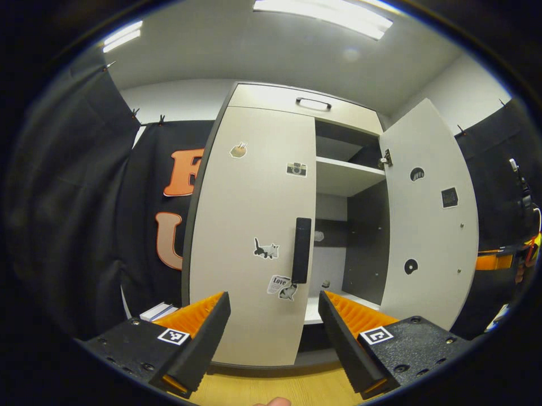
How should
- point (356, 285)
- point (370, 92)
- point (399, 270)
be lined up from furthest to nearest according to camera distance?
1. point (370, 92)
2. point (356, 285)
3. point (399, 270)

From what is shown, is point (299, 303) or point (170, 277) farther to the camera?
point (170, 277)

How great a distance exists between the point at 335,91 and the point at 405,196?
6.628 feet

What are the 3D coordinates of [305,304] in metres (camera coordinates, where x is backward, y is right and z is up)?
(-0.341, 0.075, -0.258)

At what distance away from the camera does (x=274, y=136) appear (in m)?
0.431

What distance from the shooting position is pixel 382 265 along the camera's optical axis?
0.430 m

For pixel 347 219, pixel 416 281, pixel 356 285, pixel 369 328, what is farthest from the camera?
pixel 347 219

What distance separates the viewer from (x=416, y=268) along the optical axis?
28.1 cm

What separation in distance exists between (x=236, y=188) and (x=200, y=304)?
0.298m

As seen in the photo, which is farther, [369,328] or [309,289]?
[309,289]

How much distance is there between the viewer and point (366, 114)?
0.516 m

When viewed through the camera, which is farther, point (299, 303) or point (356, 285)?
point (356, 285)

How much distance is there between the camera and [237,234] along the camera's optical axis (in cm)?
35.6

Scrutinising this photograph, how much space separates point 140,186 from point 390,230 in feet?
3.674

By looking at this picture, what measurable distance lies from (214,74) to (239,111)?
1.933 metres

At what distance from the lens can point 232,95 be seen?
46.9 centimetres

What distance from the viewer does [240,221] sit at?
363 mm

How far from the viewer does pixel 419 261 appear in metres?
0.279

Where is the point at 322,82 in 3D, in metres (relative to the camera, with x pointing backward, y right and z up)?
(-1.565, 0.575, 1.567)

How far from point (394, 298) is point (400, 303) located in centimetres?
2.8

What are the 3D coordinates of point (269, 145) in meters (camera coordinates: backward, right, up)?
(-0.420, -0.004, 0.159)

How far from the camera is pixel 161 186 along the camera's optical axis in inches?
32.47

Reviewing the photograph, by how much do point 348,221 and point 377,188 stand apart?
238mm
